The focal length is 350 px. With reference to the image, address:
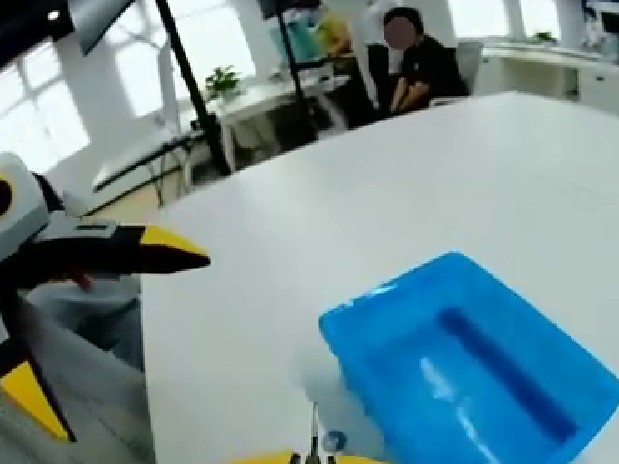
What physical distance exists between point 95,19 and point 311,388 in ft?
3.415

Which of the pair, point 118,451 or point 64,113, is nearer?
point 118,451

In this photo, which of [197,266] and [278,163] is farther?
[278,163]

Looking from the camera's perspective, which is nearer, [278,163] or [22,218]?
[22,218]

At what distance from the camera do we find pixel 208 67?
11.598ft

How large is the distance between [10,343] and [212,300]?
0.249 meters

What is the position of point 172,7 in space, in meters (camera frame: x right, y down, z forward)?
(-1.484, -2.558, 3.133)

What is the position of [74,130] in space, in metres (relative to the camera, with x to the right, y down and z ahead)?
(-2.594, -1.235, 3.201)

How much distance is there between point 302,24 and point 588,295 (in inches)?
70.58

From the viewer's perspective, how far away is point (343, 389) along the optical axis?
235mm

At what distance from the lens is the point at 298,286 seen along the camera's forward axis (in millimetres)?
354

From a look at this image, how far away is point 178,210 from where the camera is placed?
0.656 m

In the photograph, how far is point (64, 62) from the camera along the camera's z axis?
9.481 ft

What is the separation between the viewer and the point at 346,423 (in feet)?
0.688

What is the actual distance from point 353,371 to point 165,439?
0.162 metres

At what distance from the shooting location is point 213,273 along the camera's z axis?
41.8 cm

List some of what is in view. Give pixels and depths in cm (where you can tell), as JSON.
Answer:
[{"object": "tweezers", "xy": [313, 436]}, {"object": "blue container", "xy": [471, 381], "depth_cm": 20.8}]

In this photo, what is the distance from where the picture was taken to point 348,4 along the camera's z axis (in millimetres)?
3319
